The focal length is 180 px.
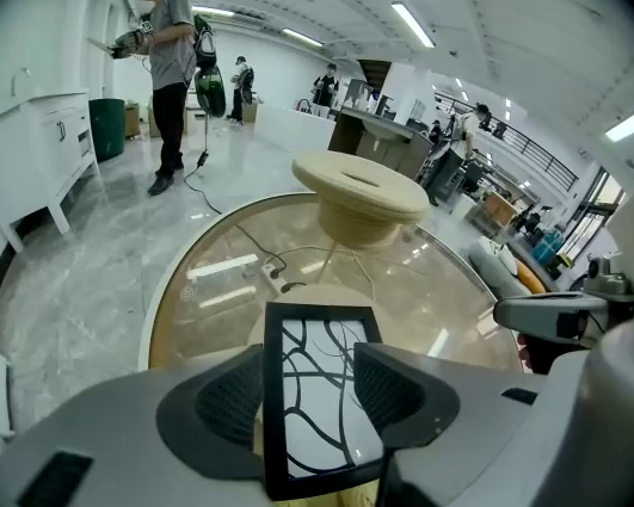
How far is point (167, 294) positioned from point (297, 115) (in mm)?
2831

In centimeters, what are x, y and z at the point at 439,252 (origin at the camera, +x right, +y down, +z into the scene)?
(32.5, -0.5, 42.9)

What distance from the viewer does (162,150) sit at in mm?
1012

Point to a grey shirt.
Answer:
(171, 67)

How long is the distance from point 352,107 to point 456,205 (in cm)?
256.5

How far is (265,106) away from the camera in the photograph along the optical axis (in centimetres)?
262.9

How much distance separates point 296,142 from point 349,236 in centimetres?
265.6

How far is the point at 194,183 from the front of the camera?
1.186 meters

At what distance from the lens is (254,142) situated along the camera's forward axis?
248.8 centimetres

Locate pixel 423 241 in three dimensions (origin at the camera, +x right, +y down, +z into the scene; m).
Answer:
(0.283, -0.033, 0.446)

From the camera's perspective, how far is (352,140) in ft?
5.900

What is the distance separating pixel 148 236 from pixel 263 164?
4.763ft

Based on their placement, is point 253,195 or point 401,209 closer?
point 401,209

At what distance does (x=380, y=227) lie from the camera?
25.0 centimetres

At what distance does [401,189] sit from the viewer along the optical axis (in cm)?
25.5

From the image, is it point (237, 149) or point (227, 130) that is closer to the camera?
point (237, 149)

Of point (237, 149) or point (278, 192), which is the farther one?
point (237, 149)

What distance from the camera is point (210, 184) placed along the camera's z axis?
1.233 meters

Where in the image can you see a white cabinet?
[35,148]
